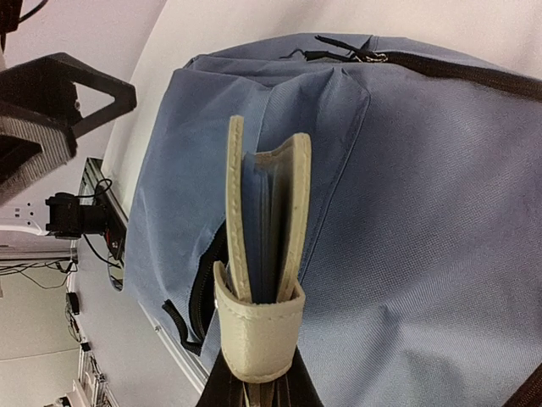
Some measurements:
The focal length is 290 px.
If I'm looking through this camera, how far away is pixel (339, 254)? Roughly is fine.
approx. 16 cm
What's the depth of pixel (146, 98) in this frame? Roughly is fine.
approx. 53 cm
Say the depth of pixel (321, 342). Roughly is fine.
approx. 16 cm
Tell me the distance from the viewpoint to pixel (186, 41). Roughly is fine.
approx. 45 cm
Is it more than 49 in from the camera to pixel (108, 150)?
no
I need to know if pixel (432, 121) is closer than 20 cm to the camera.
yes
